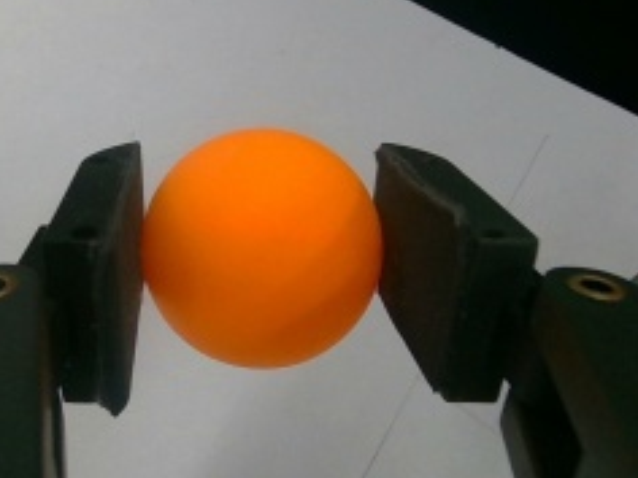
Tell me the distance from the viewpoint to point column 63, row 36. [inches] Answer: Roughly 11.9 in.
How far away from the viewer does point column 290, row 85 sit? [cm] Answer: Close to 32.9 cm.
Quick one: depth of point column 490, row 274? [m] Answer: I'd say 0.086 m.
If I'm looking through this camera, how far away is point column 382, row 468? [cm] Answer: 21.8 cm from the camera.
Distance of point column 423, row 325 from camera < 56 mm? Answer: No.
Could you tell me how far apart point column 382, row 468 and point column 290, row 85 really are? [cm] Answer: approx 20.6 cm
